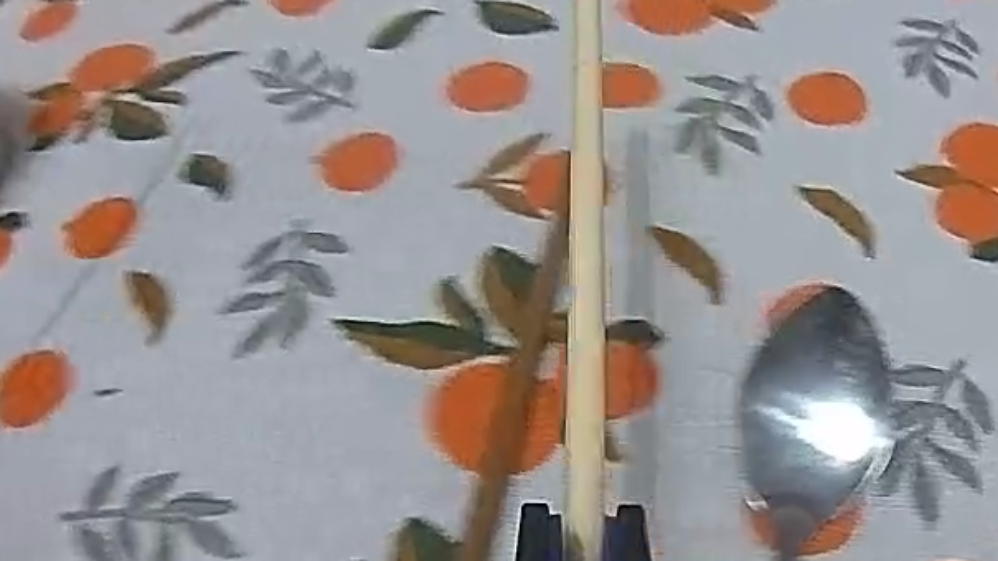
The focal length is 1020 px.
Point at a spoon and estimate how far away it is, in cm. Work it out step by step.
Location: (819, 439)
Opposite edges: (748, 482), (875, 473)
Apparent size = sqrt((875 - 748)^2 + (482 - 473)^2) = 127 px
Physical size ≈ 2.4 cm
Distance = focal length * physical size / apparent size = 1020 * 2.4 / 127 = 19.3 cm
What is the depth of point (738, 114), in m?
0.25
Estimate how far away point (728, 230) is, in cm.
22.2
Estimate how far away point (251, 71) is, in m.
0.27
